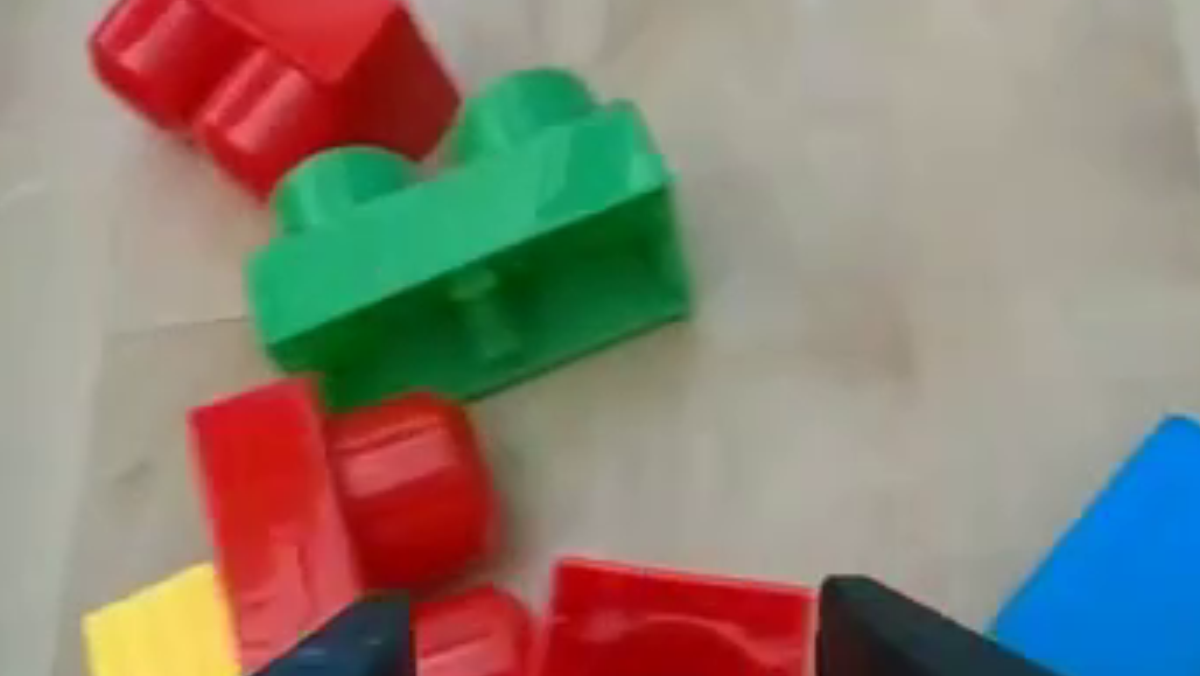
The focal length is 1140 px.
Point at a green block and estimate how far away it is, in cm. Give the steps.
Pixel: (435, 285)
Opposite edges: (257, 328), (667, 169)
Size in pixels = √((667 − 257)² + (328 − 169)²) = 440 px
Physical size ≈ 6.3 cm
Depth = focal length × physical size / size in pixels = 1140 × 6.3 / 440 = 16.3 cm
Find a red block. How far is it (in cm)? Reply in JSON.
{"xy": [264, 50], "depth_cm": 18.8}
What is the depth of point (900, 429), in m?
0.17
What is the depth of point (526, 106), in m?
0.17
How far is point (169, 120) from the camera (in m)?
0.20
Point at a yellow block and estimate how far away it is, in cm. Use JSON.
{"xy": [162, 642], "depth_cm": 16.9}
